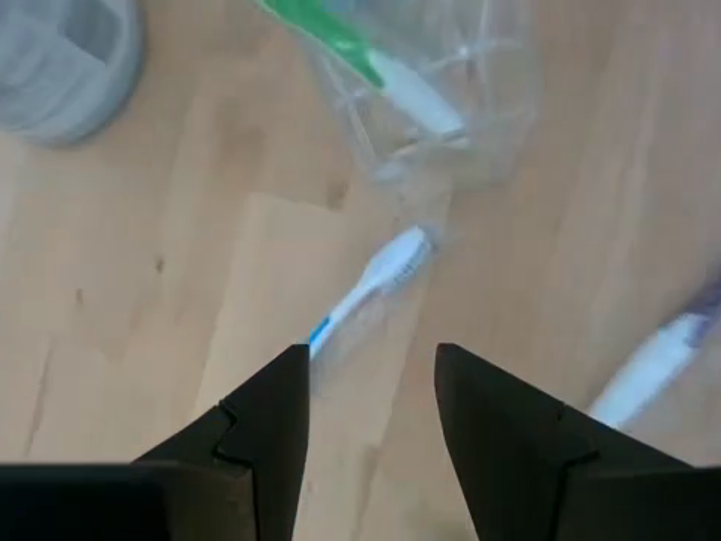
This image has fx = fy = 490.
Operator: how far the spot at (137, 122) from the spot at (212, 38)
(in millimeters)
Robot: 60 mm
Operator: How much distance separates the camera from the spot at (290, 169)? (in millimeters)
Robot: 238 mm
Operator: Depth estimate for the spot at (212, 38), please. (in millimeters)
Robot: 249 mm
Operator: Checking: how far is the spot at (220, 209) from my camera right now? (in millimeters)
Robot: 244 mm
